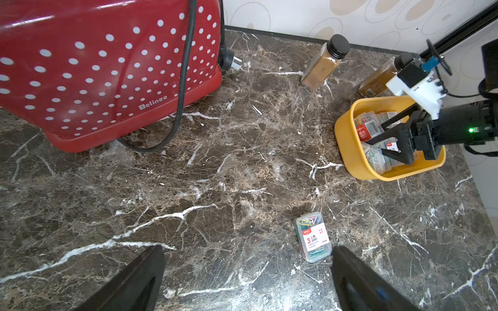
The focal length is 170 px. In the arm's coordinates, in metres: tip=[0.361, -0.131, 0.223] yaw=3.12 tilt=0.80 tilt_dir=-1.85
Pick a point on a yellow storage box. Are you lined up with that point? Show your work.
Yellow storage box: pixel (347, 150)
Going straight down, the gripper lands at: (214, 225)
Error right in the picture: about 0.267 m
Error up in the picture: about 0.136 m
Picture right, in the arm's axes = (cos(yaw), sin(yaw)) = (cos(3.12), sin(3.12)) = (-1.000, 0.022)
Picture up, in the arm's axes = (-sin(yaw), cos(yaw)) = (-0.022, -1.000)
Move = error right * picture right + error up * picture up = 0.267 * (-1.000, 0.022) + 0.136 * (-0.022, -1.000) = (-0.270, -0.130) m
Target = tip + move = (0.361, -0.131) + (-0.270, -0.130) = (0.091, -0.261) m
Length of the move = sqrt((-0.270)^2 + (-0.130)^2) = 0.300 m
Lined up (within 0.02 m)? 0.300 >= 0.02, so no
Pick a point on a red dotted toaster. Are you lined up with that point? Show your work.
Red dotted toaster: pixel (107, 75)
Going straight down, the gripper lands at: (214, 225)
Error right in the picture: about -0.130 m
Error up in the picture: about 0.149 m
Picture right, in the arm's axes = (cos(yaw), sin(yaw)) = (cos(3.12), sin(3.12)) = (-1.000, 0.022)
Picture up, in the arm's axes = (-sin(yaw), cos(yaw)) = (-0.022, -1.000)
Move = error right * picture right + error up * picture up = -0.130 * (-1.000, 0.022) + 0.149 * (-0.022, -1.000) = (0.127, -0.152) m
Target = tip + move = (0.361, -0.131) + (0.127, -0.152) = (0.488, -0.283) m
Length of the move = sqrt(0.127^2 + (-0.152)^2) = 0.198 m
Lined up (within 0.02 m)? 0.198 >= 0.02, so no
